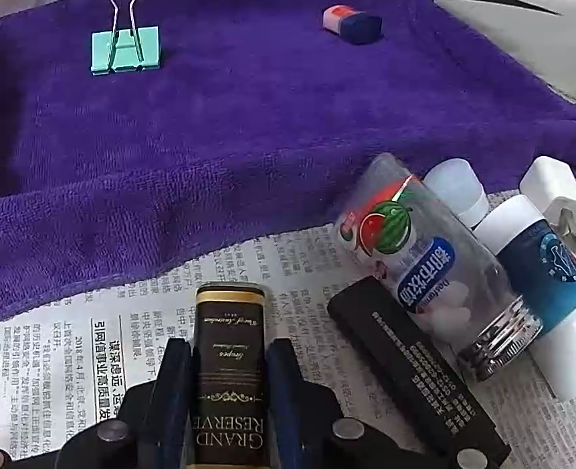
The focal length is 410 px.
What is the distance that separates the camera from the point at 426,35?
11.19 inches

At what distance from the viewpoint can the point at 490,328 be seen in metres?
0.115

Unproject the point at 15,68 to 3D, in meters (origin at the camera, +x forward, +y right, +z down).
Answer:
(0.199, -0.165, -0.106)

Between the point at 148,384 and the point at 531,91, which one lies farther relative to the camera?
the point at 531,91

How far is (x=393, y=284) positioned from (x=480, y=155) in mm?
78

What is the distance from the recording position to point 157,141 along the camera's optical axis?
0.586 feet

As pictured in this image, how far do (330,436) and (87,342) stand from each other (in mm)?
89

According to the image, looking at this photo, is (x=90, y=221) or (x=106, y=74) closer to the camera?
(x=90, y=221)

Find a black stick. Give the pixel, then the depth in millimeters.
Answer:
(415,370), 119 millimeters

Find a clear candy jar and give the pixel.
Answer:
(435, 271)

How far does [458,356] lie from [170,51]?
0.231 meters

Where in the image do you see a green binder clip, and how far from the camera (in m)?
(124, 49), 0.213 m

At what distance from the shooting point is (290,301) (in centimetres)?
14.3

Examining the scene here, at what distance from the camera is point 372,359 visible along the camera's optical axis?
12.5 cm

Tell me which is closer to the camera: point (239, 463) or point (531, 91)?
point (239, 463)

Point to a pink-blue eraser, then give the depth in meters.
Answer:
(350, 21), 0.258 meters

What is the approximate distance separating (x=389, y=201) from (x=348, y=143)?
0.083 feet

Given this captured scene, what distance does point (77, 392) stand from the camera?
11.0 cm

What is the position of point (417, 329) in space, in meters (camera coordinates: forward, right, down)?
(0.128, 0.043, 0.031)

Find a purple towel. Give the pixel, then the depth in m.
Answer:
(220, 131), 0.187 m

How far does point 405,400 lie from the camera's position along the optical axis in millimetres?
116

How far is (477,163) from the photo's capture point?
170mm

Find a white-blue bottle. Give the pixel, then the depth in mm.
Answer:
(555,299), 120 mm
